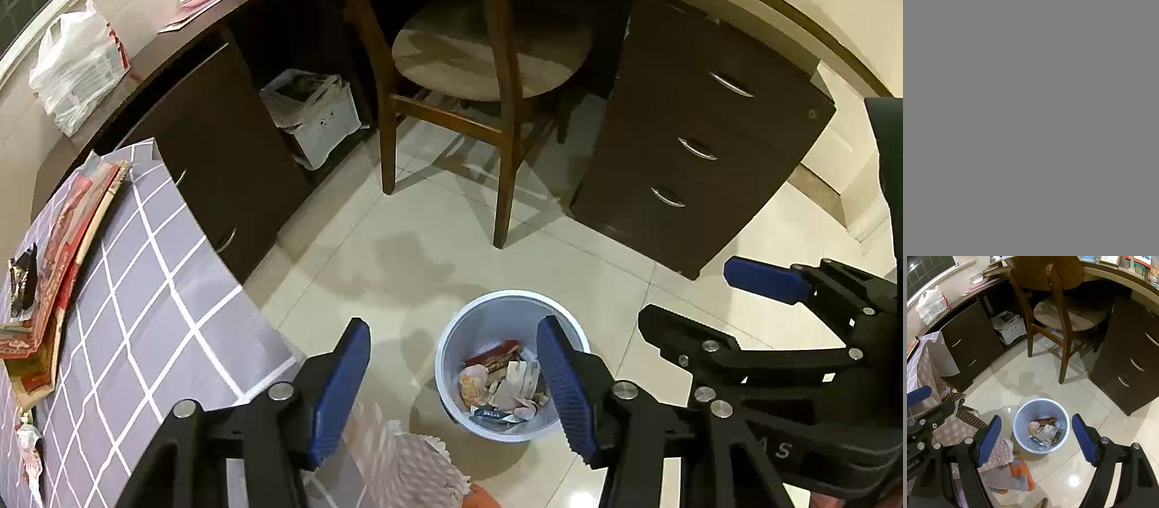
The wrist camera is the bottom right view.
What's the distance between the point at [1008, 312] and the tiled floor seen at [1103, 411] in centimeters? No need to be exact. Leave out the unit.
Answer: 122
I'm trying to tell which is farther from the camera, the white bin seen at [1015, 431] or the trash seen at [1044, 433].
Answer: trash
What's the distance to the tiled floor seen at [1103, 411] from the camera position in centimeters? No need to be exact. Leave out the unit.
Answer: 69
